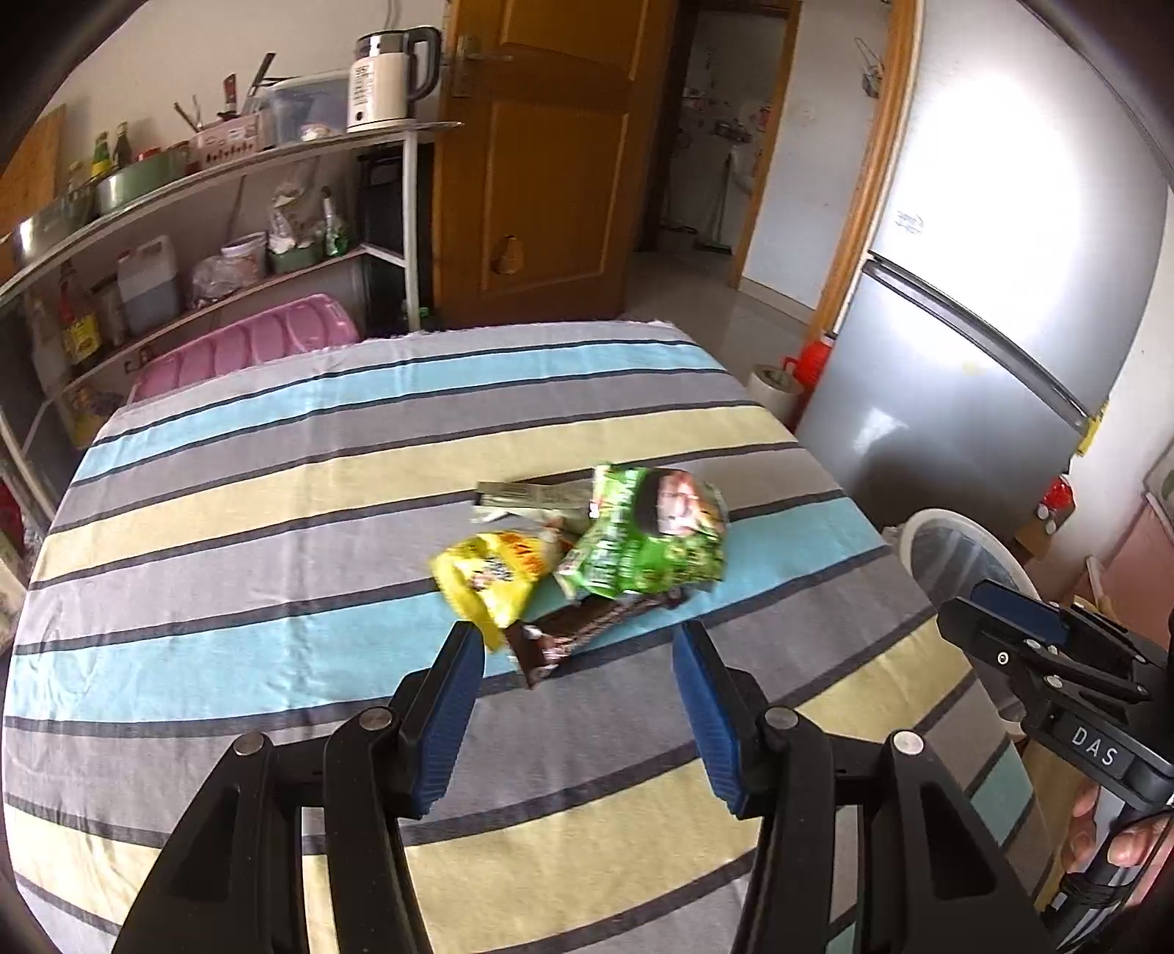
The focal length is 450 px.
Determine the vector, in mm, from the camera's origin to the yellow wrapper, with components along x right, y down, z forward.
(-38, 25, 175)
position of the green snack packet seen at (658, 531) wrt camera, x right, y down, z forward, units mm?
(30, 7, 179)
